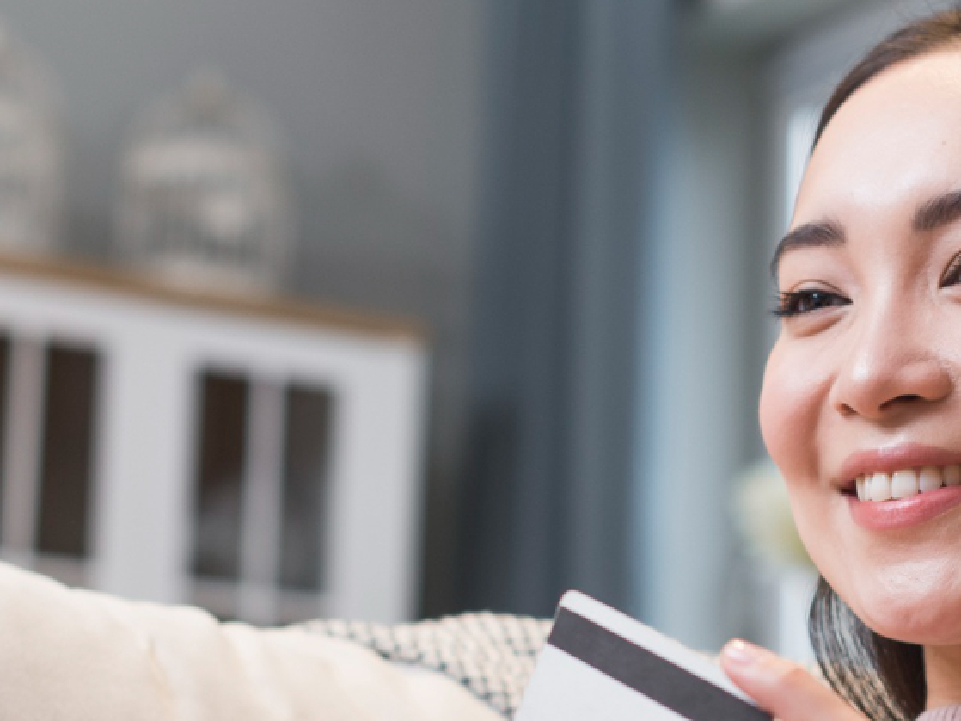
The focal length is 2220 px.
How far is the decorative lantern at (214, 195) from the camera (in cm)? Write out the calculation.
Endpoints: (203, 68), (204, 288)
Real span ~ 35.5 cm
Apparent span = sqrt((204 - 203)**2 + (288 - 68)**2) = 220 px
Distance from the camera = focal length * real span / apparent span = 2220 * 35.5 / 220 = 358.2 cm
